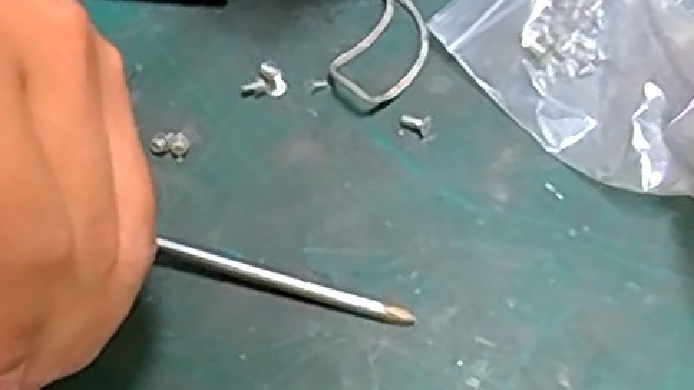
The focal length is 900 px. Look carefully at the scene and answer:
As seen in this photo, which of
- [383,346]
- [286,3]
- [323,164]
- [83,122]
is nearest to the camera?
[83,122]

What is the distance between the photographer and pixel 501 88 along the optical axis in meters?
0.32

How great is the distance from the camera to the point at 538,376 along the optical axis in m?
0.28

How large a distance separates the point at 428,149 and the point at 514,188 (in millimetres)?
33

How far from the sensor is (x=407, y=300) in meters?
0.29

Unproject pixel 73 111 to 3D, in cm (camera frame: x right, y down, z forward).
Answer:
(-5.8, -1.8, 19.8)

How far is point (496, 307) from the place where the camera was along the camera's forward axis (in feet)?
0.94

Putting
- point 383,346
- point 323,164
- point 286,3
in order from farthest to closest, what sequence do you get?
1. point 286,3
2. point 323,164
3. point 383,346

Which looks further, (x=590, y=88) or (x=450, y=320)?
(x=590, y=88)

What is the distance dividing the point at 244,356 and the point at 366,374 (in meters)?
0.04

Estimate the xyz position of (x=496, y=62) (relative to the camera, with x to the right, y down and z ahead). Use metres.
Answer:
(0.055, -0.049, 0.326)

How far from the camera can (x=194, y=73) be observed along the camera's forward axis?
1.098 ft

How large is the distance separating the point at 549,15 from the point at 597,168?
68mm

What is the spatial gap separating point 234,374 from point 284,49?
0.414 feet

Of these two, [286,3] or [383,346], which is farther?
[286,3]

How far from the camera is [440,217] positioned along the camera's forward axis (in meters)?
0.30

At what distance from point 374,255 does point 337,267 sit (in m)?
0.01

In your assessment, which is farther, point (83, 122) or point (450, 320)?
point (450, 320)

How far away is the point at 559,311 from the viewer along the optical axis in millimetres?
286

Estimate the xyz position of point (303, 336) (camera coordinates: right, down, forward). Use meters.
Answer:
(-0.013, 0.044, 0.286)

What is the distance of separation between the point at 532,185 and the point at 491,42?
2.26 inches

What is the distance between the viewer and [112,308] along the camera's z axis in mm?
220

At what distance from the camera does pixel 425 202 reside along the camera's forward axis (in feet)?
1.01
